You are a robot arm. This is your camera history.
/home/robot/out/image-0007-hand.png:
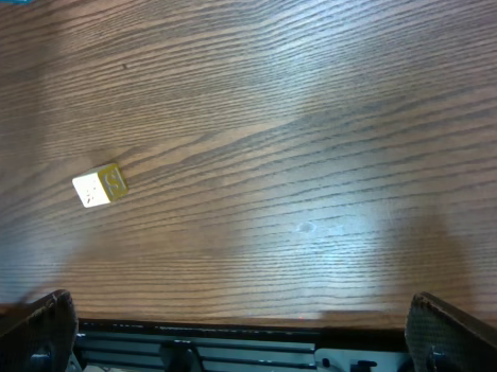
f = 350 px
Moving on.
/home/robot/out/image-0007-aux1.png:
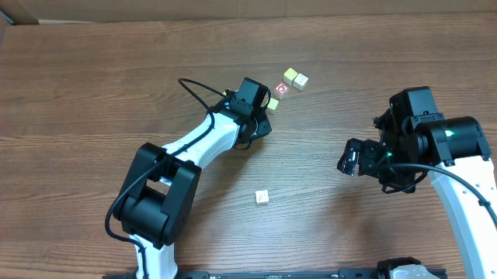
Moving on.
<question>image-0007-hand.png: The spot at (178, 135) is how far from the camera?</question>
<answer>0.294 meters</answer>
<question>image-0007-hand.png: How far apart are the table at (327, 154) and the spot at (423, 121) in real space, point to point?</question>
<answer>0.069 meters</answer>
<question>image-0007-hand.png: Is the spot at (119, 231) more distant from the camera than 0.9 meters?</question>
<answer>No</answer>
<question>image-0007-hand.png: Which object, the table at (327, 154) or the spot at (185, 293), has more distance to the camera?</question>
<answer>The spot at (185, 293)</answer>
